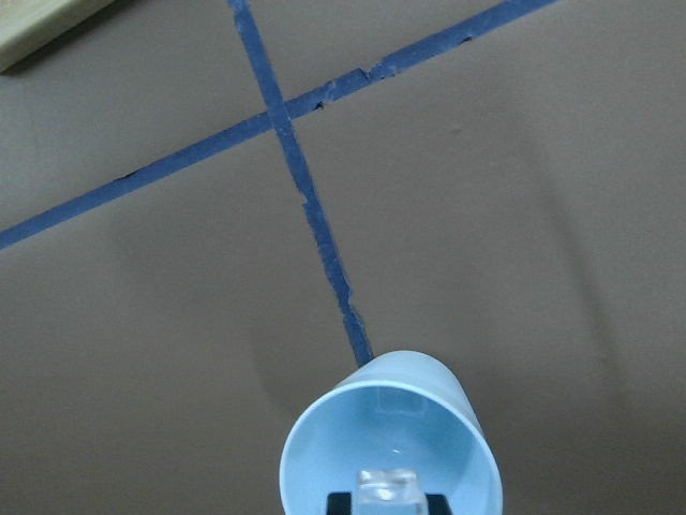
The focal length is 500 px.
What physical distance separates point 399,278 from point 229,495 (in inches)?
6.10

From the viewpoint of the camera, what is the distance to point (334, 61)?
245 millimetres

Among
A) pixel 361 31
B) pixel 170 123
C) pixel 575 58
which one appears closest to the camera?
pixel 575 58

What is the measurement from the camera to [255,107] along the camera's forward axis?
0.256 meters

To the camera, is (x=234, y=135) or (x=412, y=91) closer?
(x=412, y=91)

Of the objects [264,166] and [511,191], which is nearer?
[511,191]

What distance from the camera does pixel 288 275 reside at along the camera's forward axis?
258mm

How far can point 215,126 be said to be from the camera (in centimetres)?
26.1

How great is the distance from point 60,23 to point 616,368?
1.092ft

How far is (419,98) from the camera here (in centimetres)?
23.7

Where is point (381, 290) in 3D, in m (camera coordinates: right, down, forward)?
(0.018, 0.017, 0.248)

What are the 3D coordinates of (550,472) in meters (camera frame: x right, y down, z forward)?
(0.098, 0.103, 0.235)

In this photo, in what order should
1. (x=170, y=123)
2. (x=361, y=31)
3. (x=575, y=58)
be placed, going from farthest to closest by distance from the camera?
(x=170, y=123) → (x=361, y=31) → (x=575, y=58)

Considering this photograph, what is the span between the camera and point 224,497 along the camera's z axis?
27.6cm

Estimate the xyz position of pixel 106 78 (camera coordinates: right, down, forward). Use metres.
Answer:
(-0.132, -0.098, 0.274)

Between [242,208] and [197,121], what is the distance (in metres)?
0.052

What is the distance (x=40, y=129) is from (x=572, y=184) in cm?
28.9

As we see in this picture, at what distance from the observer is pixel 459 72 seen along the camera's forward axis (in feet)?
0.760

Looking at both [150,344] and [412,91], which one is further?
[150,344]

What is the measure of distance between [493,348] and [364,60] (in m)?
0.152

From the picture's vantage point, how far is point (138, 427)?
0.938 ft

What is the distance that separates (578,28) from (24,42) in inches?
11.22

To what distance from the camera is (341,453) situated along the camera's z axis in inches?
8.54
